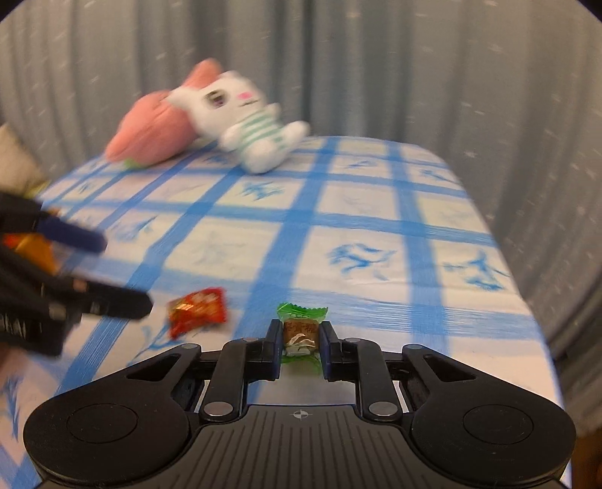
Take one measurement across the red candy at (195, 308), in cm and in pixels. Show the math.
Real span ≈ 2.4 cm
Endpoints: (190, 293), (201, 326)
Span in the image = √((201 - 190)² + (326 - 293)²) = 35 px
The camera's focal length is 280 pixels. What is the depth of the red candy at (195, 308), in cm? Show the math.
Distance from the camera = focal length · real span / span in the image = 280 · 2.4 / 35 = 19.2 cm
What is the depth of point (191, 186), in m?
0.358
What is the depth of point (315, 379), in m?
0.156
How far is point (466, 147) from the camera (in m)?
0.525
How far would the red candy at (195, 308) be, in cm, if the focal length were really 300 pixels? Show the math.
Distance from the camera = focal length · real span / span in the image = 300 · 2.4 / 35 = 20.6 cm
